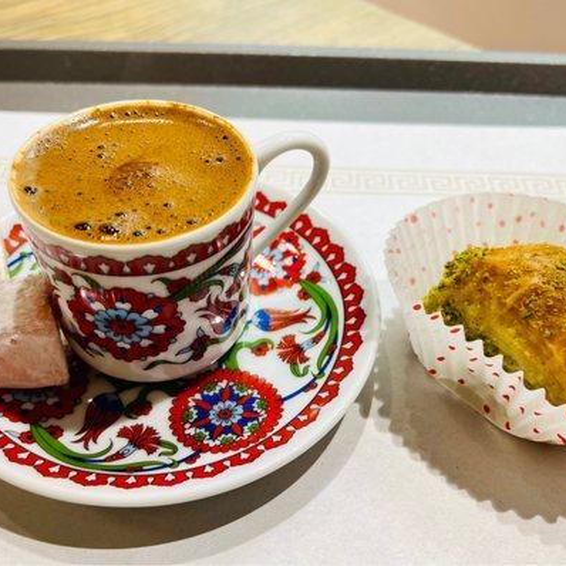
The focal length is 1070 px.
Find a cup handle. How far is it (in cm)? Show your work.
Position in the image: (305, 191)
Edges: (259, 252), (305, 132)
Size in the image = sqrt((305 - 259)**2 + (252 - 132)**2) = 129 px
Physical size ~ 3.3 cm
Distance = focal length * physical size / size in the image = 1070 * 3.3 / 129 = 27.4 cm
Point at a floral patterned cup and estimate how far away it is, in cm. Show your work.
Position in the image: (162, 278)
Edges: (66, 334), (327, 172)
Size in the image = sqrt((327 - 66)**2 + (334 - 172)**2) = 307 px
Physical size ~ 7.5 cm
Distance = focal length * physical size / size in the image = 1070 * 7.5 / 307 = 26.1 cm
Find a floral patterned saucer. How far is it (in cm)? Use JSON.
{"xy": [172, 417], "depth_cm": 26.5}
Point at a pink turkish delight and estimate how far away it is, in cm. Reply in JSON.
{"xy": [13, 333], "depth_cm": 26.0}
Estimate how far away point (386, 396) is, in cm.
28.5
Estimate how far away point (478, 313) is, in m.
0.27
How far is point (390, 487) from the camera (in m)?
0.26
